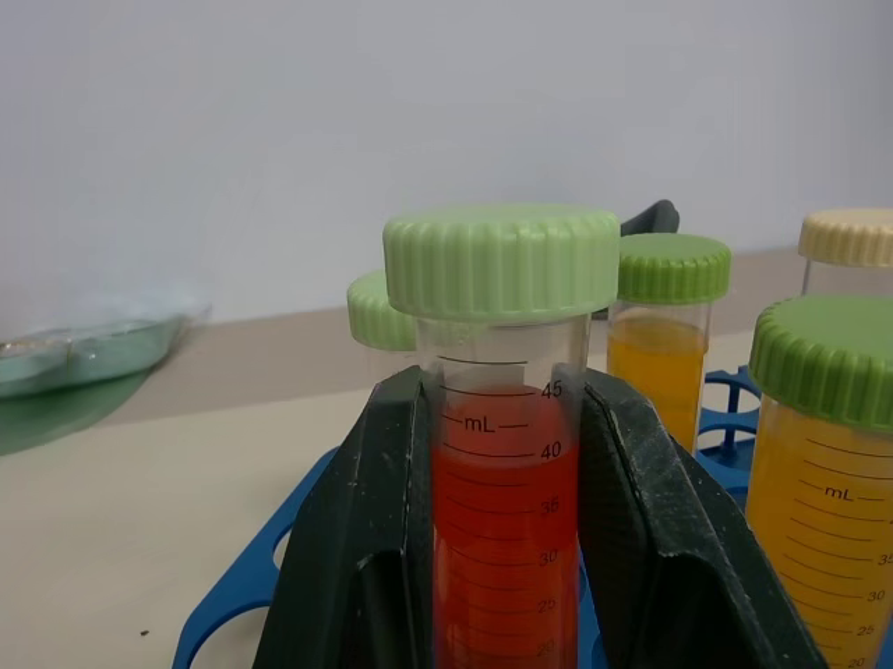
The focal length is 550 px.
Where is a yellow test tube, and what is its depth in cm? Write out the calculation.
Position in the image: (674, 275)
Opposite edges: (609, 329), (708, 346)
Apparent size = √((708 - 609)² + (346 - 329)²) = 100 px
Physical size ≈ 2.8 cm
Depth = focal length · physical size / apparent size = 550 · 2.8 / 100 = 15.4 cm
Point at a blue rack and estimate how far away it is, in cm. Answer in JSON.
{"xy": [246, 586], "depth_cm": 14.8}
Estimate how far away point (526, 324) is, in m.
0.073
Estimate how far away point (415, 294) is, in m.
0.074
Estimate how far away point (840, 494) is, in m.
0.093
